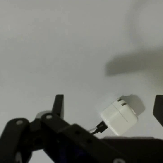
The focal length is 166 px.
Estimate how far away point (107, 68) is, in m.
0.258
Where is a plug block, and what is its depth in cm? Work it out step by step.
Position in the image: (119, 116)
Edge pixels: (109, 105), (129, 129)
Size in the image = √((129 - 109)² + (129 - 105)²) = 31 px
Actual size ≈ 5.0 cm
Depth = focal length · actual size / size in the image = 166 · 5.0 / 31 = 26.8 cm
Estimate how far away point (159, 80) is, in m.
0.303
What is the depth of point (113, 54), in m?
0.252
